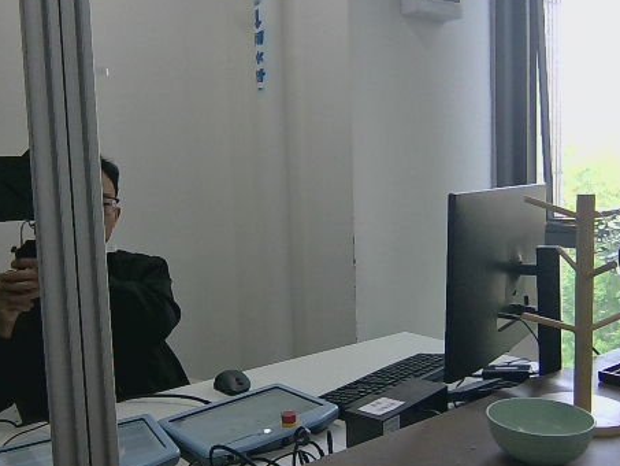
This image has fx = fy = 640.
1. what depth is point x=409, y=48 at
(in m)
2.751
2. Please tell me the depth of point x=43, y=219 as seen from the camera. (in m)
0.606
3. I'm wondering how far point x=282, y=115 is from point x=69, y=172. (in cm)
221.0
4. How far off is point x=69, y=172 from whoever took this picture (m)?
0.612
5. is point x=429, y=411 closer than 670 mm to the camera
No.
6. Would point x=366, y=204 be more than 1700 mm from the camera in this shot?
Yes.
